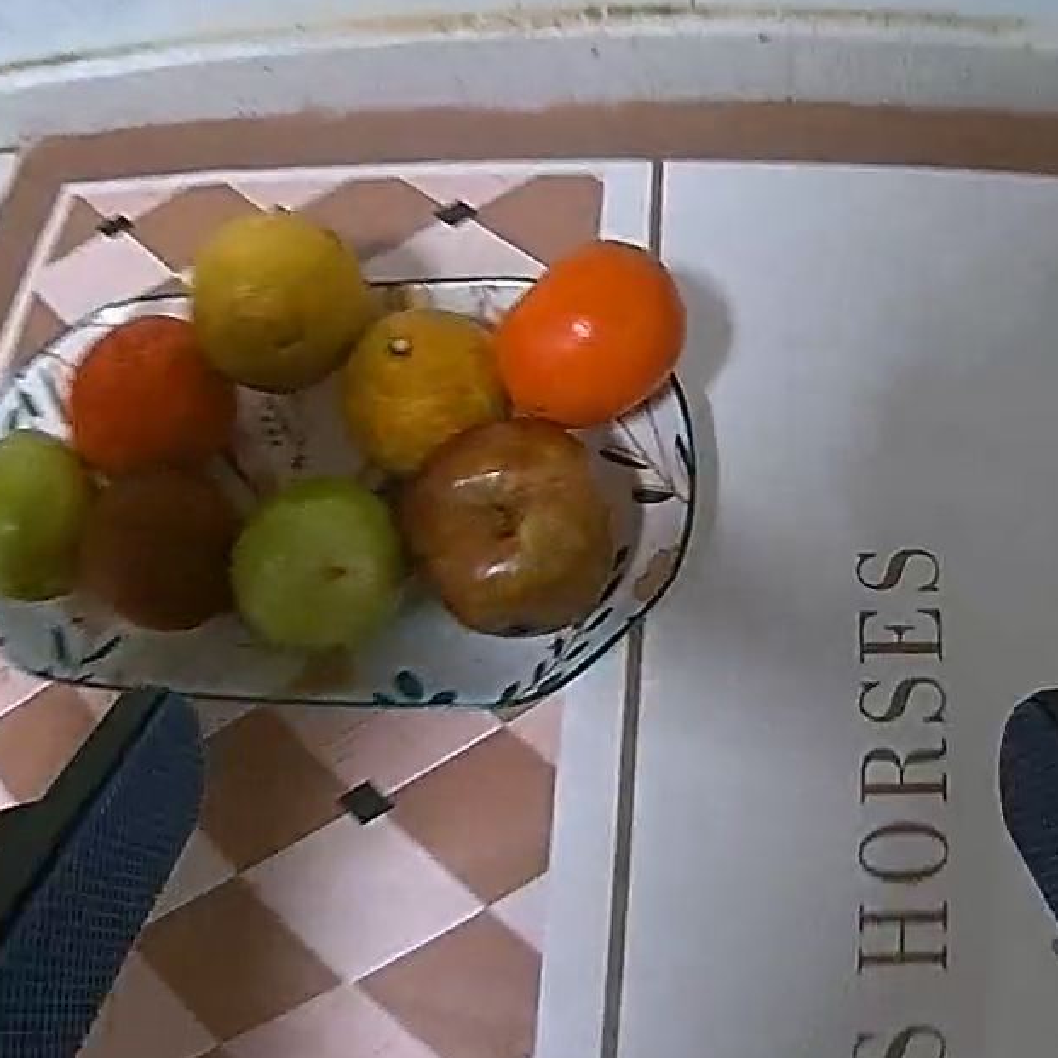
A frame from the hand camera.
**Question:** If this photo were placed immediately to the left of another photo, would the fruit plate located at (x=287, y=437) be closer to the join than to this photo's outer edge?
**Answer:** no

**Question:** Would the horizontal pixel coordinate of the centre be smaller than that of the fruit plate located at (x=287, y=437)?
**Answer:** no

